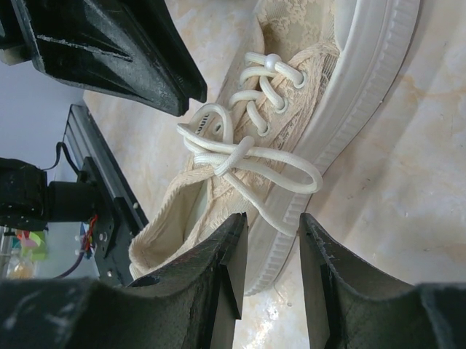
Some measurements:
Input: Which way is the ribbed sole from the gripper, left or right?
Output: Right
Input: Which direction and how far sideways to align the fingertips with the knot at pixel [246, 143]?
Output: Left: 13 millimetres
Input: Compute the lateral displacement of the light cream canvas sneaker from the center of the fingertips.
Output: Right: 20 millimetres
Input: What is the forward (approach-axis) distance from the jaw tips to the light cream canvas sneaker?
Output: 59 millimetres
Input: How far must the end effector move forward until its tips are level with the knot at pixel [246, 143]?
Output: 34 millimetres
